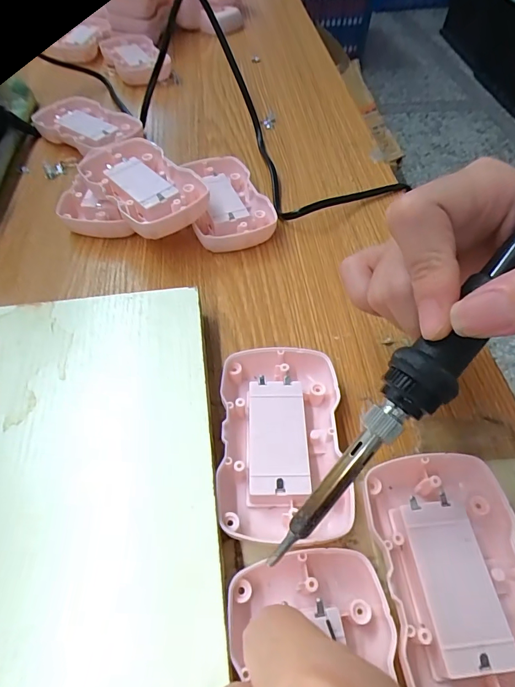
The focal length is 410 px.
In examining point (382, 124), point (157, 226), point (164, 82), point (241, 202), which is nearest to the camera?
point (157, 226)

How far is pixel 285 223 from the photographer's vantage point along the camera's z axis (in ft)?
0.935

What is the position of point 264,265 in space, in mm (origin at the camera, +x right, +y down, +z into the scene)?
(5, -51, 264)

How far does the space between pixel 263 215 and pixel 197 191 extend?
0.046 metres

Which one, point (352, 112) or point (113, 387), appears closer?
point (113, 387)

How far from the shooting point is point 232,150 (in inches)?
13.76

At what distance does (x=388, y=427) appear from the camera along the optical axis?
5.27 inches

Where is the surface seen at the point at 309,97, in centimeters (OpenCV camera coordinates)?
(5.2, -25.0, 41.2)

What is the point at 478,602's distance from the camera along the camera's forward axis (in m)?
0.141

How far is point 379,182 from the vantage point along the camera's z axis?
1.082 ft

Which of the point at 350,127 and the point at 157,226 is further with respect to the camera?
the point at 350,127

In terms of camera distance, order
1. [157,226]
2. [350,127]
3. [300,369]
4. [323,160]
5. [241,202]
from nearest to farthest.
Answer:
1. [300,369]
2. [157,226]
3. [241,202]
4. [323,160]
5. [350,127]

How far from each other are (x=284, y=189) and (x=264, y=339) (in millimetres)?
145

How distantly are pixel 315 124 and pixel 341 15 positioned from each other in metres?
2.386

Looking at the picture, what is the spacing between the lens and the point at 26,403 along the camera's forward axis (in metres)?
0.180

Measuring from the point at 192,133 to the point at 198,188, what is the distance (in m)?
0.139

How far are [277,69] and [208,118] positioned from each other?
13.8 centimetres

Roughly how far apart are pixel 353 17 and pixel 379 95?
1.506 ft

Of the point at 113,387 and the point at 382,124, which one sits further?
the point at 382,124

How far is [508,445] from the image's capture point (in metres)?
0.193

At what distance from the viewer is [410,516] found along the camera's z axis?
0.518 ft

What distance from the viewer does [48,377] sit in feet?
0.616

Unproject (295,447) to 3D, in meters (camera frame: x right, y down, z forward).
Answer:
(0.016, 0.045, 0.174)
